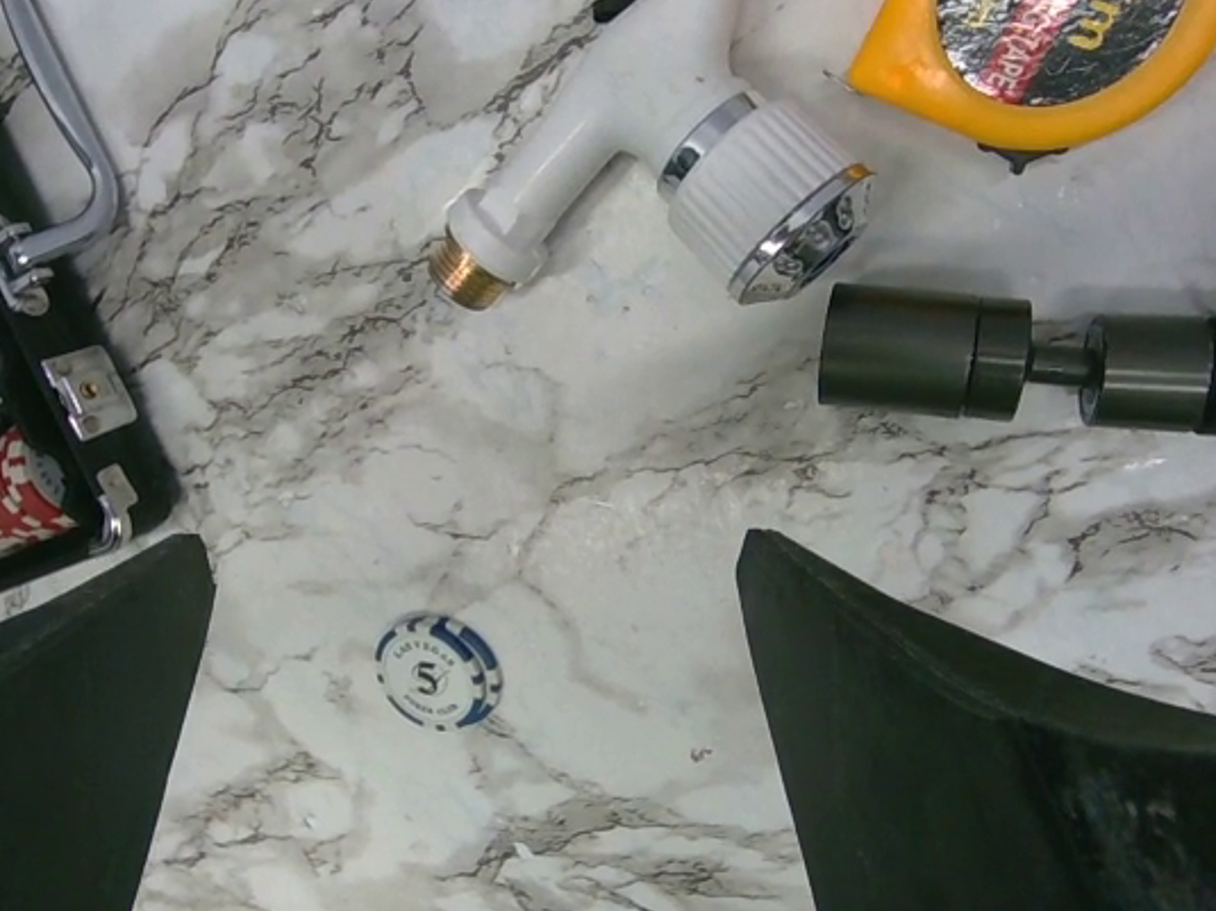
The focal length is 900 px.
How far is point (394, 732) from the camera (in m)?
0.318
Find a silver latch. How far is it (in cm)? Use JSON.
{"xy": [98, 403], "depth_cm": 28.9}
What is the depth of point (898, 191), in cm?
20.0
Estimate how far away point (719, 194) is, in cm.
18.1
